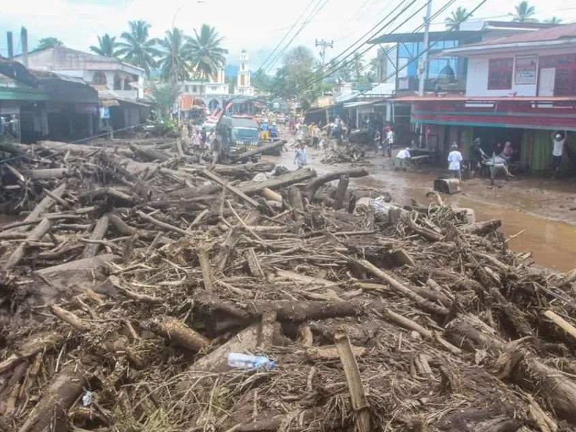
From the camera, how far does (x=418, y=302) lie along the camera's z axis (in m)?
7.33

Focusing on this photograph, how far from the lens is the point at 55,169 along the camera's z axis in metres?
20.3

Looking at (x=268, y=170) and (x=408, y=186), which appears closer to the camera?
(x=268, y=170)

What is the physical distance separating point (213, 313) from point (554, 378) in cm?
346

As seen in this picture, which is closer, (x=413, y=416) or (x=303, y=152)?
(x=413, y=416)

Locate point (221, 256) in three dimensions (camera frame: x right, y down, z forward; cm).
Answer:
(-98, 60, 866)

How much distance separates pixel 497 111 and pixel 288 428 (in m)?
24.4

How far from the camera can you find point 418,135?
1477 inches

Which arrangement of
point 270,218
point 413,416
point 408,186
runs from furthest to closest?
1. point 408,186
2. point 270,218
3. point 413,416

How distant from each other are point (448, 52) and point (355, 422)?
28942 millimetres

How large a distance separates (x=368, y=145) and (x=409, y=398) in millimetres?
38839

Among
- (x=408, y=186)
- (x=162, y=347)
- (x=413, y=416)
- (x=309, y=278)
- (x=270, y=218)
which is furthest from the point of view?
(x=408, y=186)

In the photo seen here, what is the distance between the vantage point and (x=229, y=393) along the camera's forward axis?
5.33 meters

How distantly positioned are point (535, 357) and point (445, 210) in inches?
226

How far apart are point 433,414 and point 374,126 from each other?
1615 inches

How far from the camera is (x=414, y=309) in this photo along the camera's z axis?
7220 millimetres

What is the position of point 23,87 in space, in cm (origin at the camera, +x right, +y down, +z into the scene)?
(-1353, -655, 3024)

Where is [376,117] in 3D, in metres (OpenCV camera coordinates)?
(7.01, -7.74, 46.85)

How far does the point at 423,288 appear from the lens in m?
7.75

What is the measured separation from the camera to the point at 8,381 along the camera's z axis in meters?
6.36

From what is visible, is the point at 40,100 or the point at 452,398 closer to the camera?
the point at 452,398

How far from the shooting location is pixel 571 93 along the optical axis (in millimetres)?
26121

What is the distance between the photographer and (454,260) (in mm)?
9042
